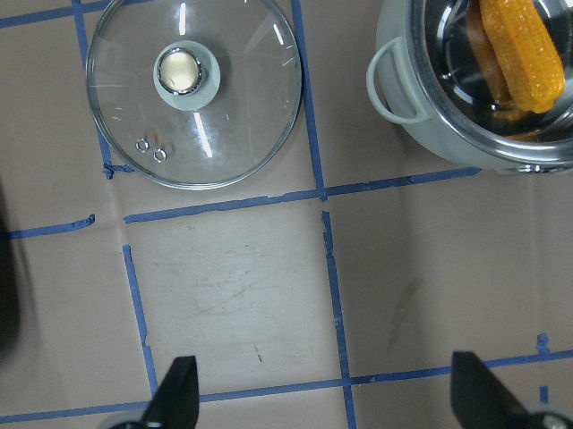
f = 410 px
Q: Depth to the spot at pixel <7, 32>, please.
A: 461 mm
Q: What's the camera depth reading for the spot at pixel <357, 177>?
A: 475 mm
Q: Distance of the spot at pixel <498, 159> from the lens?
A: 344 mm
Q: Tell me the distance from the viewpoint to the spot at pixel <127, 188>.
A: 485 mm
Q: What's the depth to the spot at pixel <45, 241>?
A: 498 mm
